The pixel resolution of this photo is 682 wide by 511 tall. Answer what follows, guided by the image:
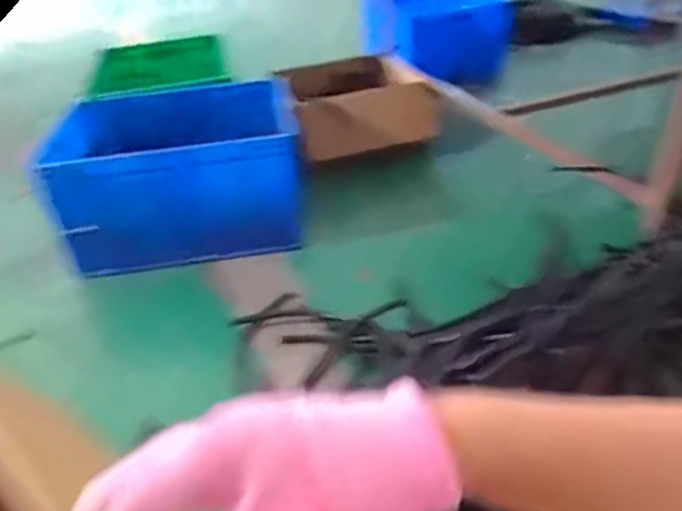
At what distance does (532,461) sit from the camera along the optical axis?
228mm

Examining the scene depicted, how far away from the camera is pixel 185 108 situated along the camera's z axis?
1.450 metres

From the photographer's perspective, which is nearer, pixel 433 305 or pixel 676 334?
pixel 676 334

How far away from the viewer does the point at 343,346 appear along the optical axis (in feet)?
3.295

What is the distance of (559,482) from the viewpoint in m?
0.232

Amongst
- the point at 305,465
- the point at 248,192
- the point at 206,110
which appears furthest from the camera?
the point at 206,110

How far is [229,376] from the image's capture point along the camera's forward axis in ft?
3.858

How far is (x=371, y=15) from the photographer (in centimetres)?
252.6

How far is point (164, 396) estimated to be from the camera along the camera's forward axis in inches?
44.89

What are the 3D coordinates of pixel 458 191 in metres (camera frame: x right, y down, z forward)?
(0.300, -0.164, 1.510)

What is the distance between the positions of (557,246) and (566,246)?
0.081 feet

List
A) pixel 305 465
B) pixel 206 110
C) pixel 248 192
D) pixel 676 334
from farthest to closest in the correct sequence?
pixel 206 110, pixel 248 192, pixel 676 334, pixel 305 465

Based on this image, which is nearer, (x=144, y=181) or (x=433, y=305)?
(x=144, y=181)

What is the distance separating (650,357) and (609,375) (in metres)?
0.061

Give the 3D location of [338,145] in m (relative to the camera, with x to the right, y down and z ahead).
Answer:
(-0.006, -0.330, 1.766)

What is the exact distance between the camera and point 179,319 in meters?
1.172

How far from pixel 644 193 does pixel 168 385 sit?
102.5cm

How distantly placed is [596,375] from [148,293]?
32.31 inches

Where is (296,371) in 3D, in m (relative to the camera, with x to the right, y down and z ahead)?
(-0.077, 0.200, 1.011)

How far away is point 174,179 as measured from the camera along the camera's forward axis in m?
1.252

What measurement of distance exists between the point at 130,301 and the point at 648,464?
1.068m

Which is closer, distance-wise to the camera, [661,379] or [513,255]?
[661,379]

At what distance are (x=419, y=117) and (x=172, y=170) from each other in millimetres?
743
